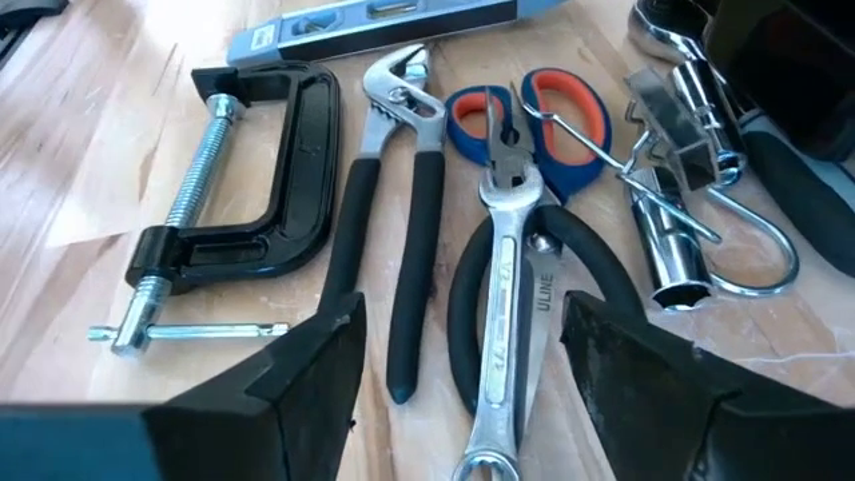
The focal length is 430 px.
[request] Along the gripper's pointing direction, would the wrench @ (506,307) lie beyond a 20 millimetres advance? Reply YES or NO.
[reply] YES
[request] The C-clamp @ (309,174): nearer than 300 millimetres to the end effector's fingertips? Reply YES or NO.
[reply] YES
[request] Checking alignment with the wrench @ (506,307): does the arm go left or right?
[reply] right
